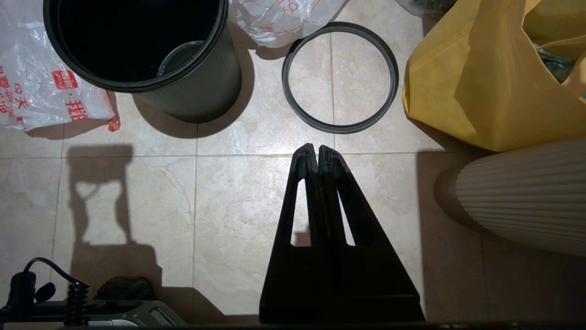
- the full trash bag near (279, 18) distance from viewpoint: 58.1 cm
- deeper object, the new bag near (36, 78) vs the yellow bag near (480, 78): the new bag
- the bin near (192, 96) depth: 48.1 cm
